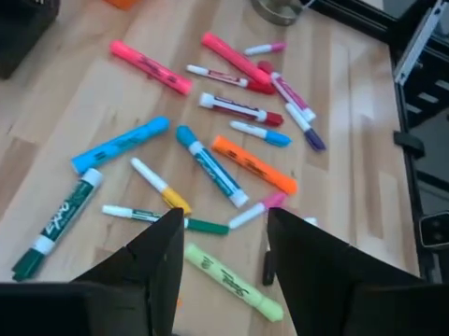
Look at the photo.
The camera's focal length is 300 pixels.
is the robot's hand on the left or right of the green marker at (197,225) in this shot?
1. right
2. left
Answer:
1
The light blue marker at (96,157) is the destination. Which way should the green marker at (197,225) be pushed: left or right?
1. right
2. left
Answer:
2
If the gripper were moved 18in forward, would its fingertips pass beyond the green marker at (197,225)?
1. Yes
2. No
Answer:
1
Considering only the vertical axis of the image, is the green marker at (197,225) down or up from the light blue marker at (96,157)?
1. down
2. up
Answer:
1
